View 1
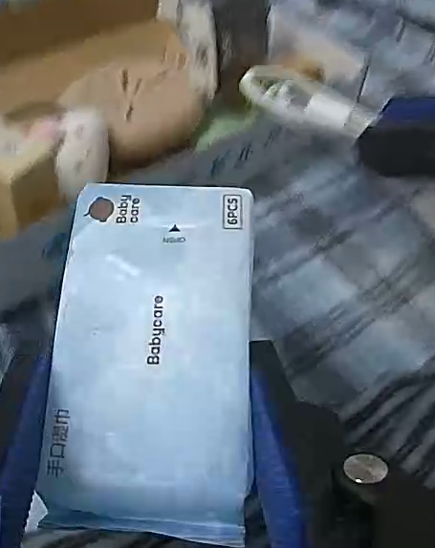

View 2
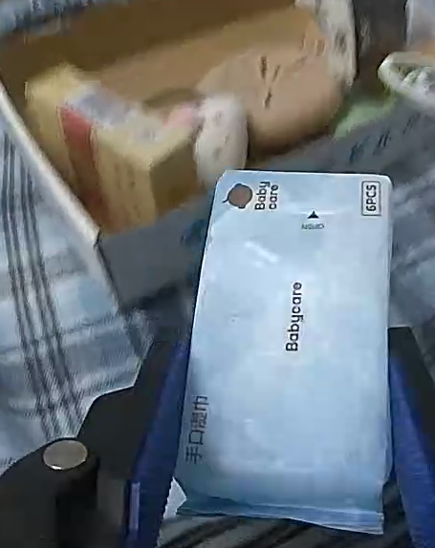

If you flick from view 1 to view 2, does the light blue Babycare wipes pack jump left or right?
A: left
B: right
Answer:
B
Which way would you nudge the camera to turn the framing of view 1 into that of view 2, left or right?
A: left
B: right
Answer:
A
